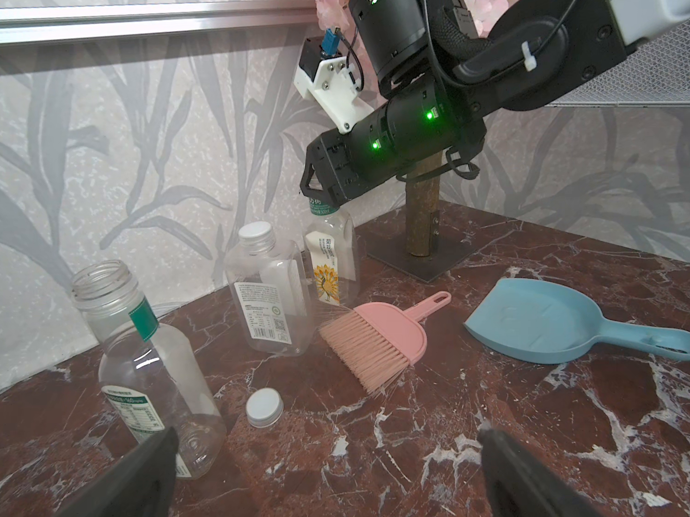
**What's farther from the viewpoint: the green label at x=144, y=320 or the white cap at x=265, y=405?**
The white cap.

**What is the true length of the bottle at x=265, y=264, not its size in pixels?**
6.5 inches.

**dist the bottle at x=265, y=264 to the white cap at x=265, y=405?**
5.8 inches.

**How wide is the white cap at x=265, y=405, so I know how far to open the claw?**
1.6 inches.

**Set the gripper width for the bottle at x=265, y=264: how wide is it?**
3.5 inches.

